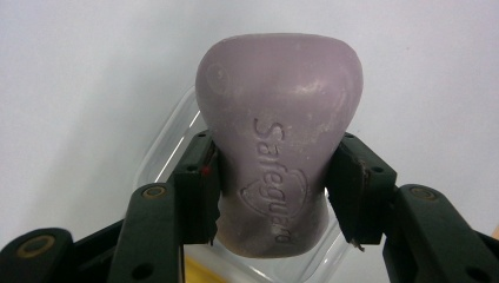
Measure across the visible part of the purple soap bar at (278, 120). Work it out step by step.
Actual span ≈ 7.7 cm
Opposite edges: (278, 34), (278, 257)
Apparent span = 257 - 34 = 223 px
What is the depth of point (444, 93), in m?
0.166
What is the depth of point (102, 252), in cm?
6.5
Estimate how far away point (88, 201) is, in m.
0.174
